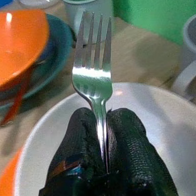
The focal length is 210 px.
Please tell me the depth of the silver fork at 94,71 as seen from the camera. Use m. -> 0.129 metres
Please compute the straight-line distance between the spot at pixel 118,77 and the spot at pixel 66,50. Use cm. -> 8.3 centimetres
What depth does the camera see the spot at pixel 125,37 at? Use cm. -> 34.3 centimetres
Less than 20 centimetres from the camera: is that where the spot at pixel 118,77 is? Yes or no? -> no
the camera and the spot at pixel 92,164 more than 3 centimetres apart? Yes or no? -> yes
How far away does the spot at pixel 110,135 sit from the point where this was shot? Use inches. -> 3.3 inches
